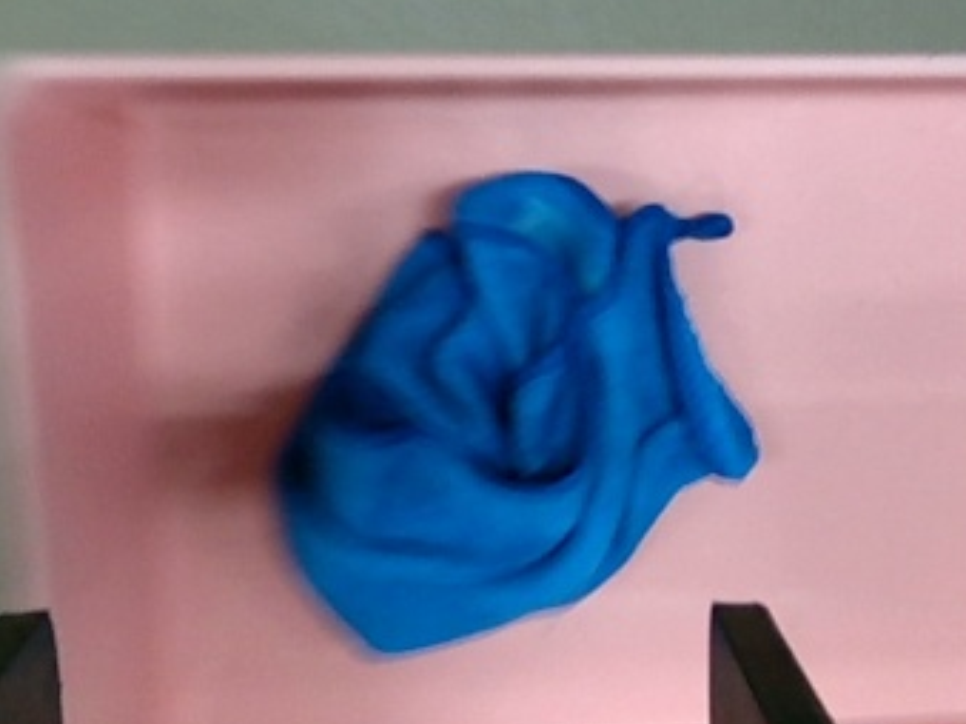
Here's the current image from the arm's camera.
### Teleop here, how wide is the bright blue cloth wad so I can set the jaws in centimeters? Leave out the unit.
13.4

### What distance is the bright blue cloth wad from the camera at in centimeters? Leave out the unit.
30.2

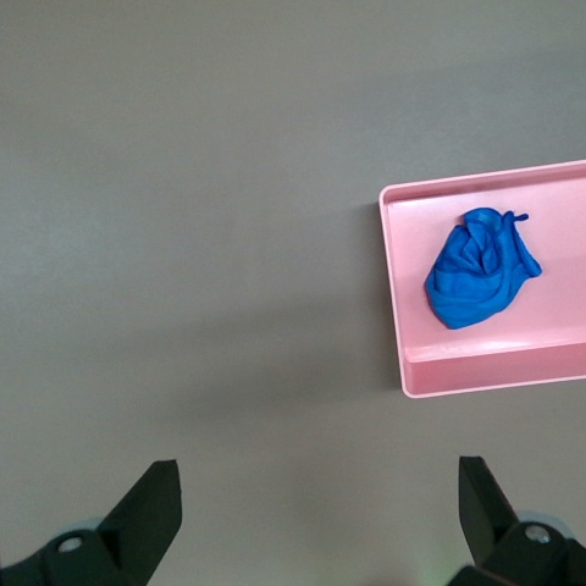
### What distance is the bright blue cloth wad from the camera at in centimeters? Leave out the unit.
57.1

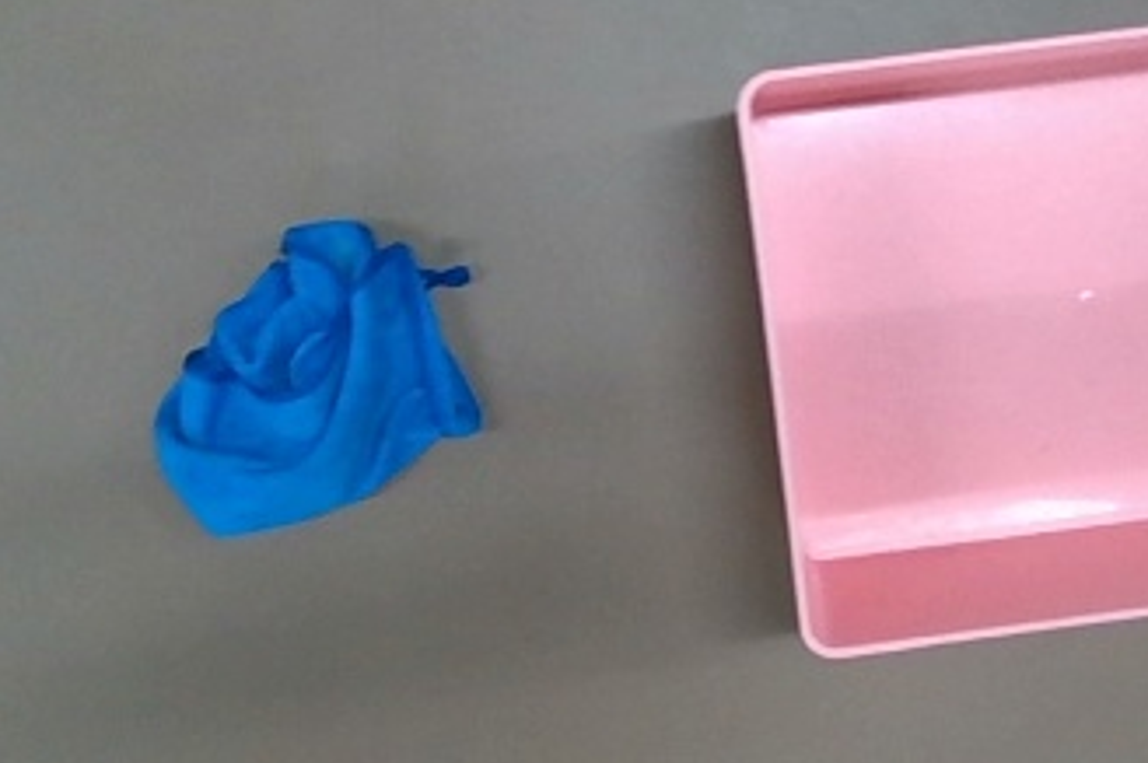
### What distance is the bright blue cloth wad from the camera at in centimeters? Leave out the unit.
62.2

